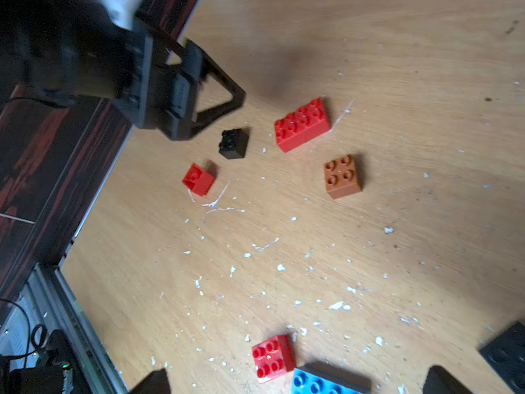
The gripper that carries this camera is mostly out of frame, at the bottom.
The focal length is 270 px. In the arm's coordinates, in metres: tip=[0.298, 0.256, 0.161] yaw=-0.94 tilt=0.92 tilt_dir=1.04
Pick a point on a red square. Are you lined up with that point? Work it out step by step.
Red square: pixel (273, 356)
Spot straight below the gripper: (377, 357)
Error right in the picture ≈ -0.091 m
Error up in the picture ≈ -0.001 m
Picture right, in the arm's axes = (cos(yaw), sin(yaw)) = (cos(-0.94), sin(-0.94)) = (0.590, -0.808)
Picture up, in the arm's axes = (-sin(yaw), cos(yaw)) = (0.808, 0.590)
Move = error right × picture right + error up × picture up = -0.091 × (0.590, -0.808) + (-0.001) × (0.808, 0.590) = (-0.054, 0.073) m
New position = tip + move = (0.298, 0.256) + (-0.054, 0.073) = (0.244, 0.329) m
Distance to move = √((-0.054)² + 0.073²) = 0.091 m
Lined up (within 0.02 m)? 0.091 ≥ 0.02, so no
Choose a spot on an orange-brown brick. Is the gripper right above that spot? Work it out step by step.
Orange-brown brick: pixel (342, 181)
Spot straight below the gripper: (377, 357)
Error right in the picture ≈ -0.013 m
Error up in the picture ≈ 0.147 m
Picture right, in the arm's axes = (cos(yaw), sin(yaw)) = (cos(-0.94), sin(-0.94)) = (0.590, -0.808)
Picture up, in the arm's axes = (-sin(yaw), cos(yaw)) = (0.808, 0.590)
Move = error right × picture right + error up × picture up = -0.013 × (0.590, -0.808) + 0.147 × (0.808, 0.590) = (0.111, 0.097) m
New position = tip + move = (0.298, 0.256) + (0.111, 0.097) = (0.409, 0.353) m
Distance to move = √(0.111² + 0.097²) = 0.147 m
Lined up (within 0.02 m)? 0.147 ≥ 0.02, so no
